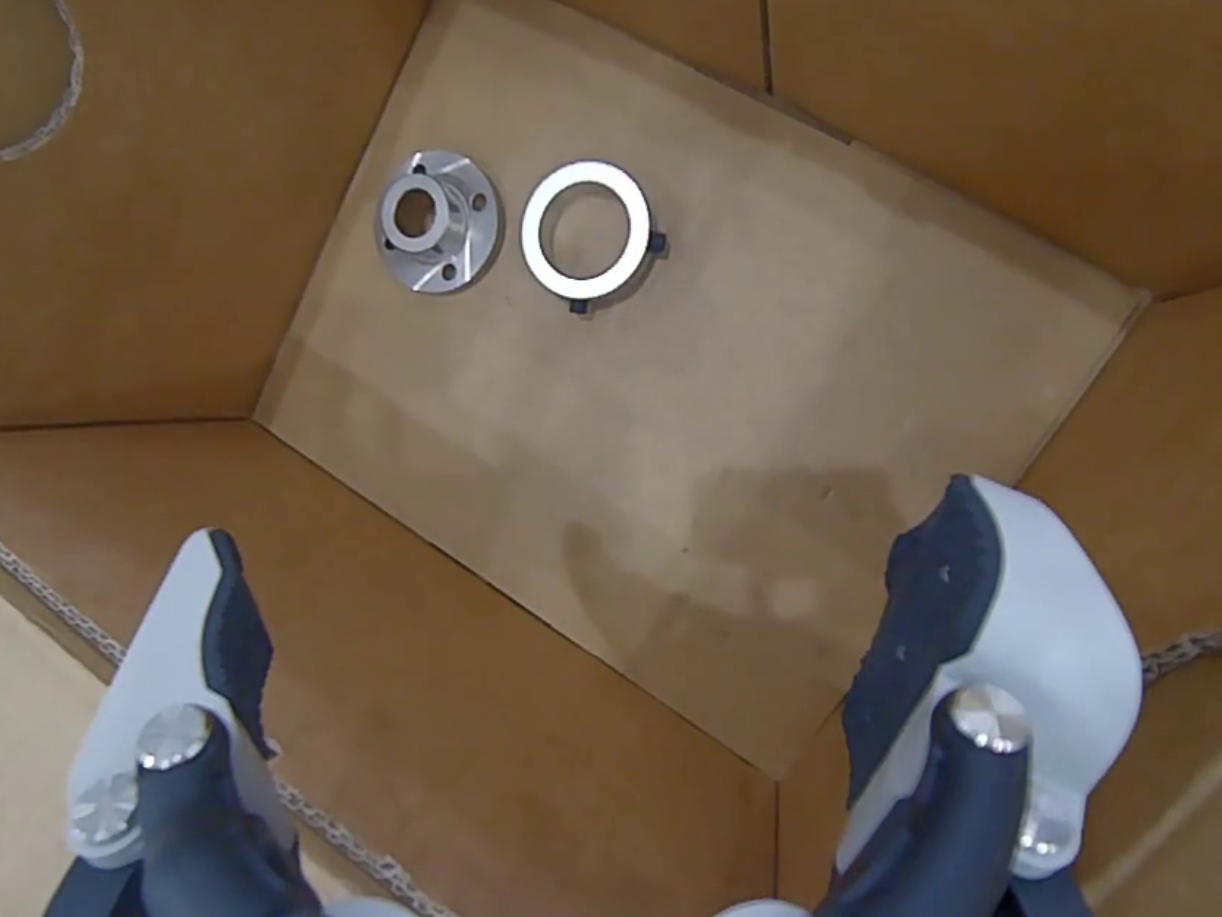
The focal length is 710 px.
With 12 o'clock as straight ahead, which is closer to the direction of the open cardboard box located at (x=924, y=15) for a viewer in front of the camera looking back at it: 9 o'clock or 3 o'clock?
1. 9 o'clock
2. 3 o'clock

1. 9 o'clock

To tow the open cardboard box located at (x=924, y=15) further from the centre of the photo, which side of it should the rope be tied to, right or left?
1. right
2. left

1. right

